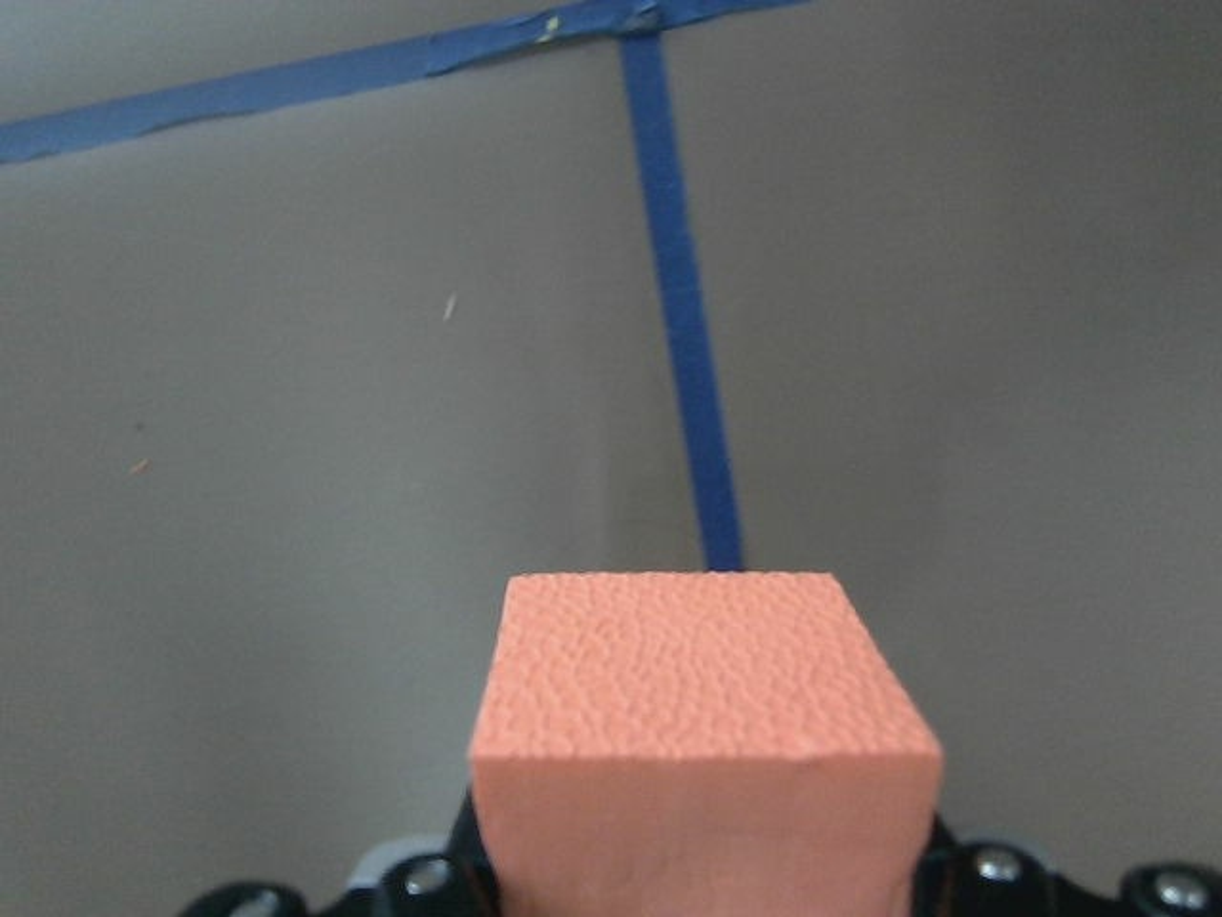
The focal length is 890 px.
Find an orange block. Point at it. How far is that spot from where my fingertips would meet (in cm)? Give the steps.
Where the fingertips would meet: pixel (681, 781), depth ≈ 16.0 cm
Orange block: pixel (701, 744), depth ≈ 11.5 cm
Ahead = object depth - fingertip depth = 11.5 - 16.0 = -4.5 cm
Right of the fingertips ≈ -0.1 cm
Down from the fingertips ≈ -2.1 cm
Straight-line distance = sqrt(ahead^2 + right^2 + down^2) = sqrt((-4.5)^2 + (-0.1)^2 + (-2.1)^2) = 5.0 cm
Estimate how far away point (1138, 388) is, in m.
0.21
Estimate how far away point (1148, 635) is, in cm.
21.3
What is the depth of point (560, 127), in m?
0.21
